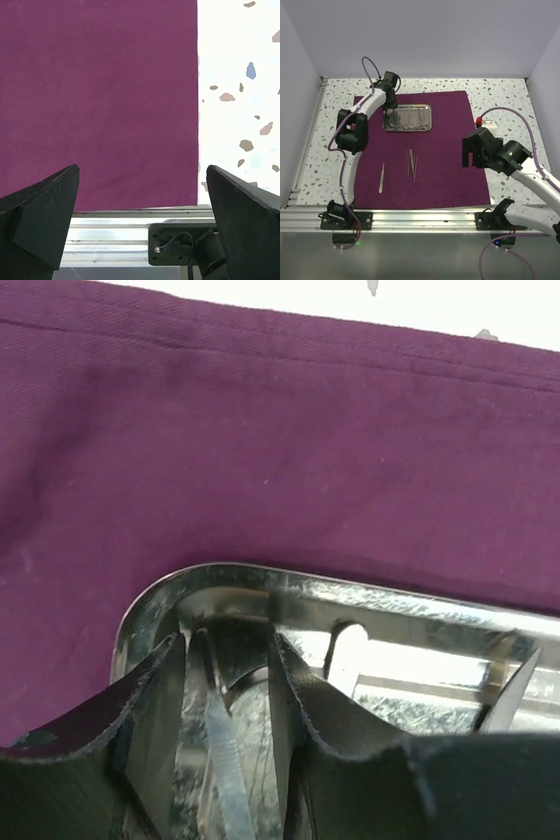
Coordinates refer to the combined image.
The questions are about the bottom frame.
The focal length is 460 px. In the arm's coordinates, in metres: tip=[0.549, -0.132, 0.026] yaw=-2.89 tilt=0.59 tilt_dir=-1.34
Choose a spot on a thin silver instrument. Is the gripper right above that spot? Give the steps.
Thin silver instrument: at (221, 746)
Spot straight below the gripper: (227, 636)
Gap right in the image ≈ -0.001 m
Gap up in the image ≈ -0.042 m
Image right, in the arm's axes = (cos(yaw), sin(yaw)) = (cos(-2.89), sin(-2.89)) = (-0.969, -0.249)
Image up, in the arm's axes = (-sin(yaw), cos(yaw)) = (0.249, -0.969)
Move = gap right * image right + gap up * image up = -0.001 * (-0.969, -0.249) + (-0.042) * (0.249, -0.969) = (-0.009, 0.041) m
New position = tip + move = (0.549, -0.132) + (-0.009, 0.041) = (0.540, -0.091) m
Length of the move = sqrt((-0.009)^2 + 0.041^2) = 0.042 m
Lined up (within 0.02 m)? 0.042 >= 0.02, so no
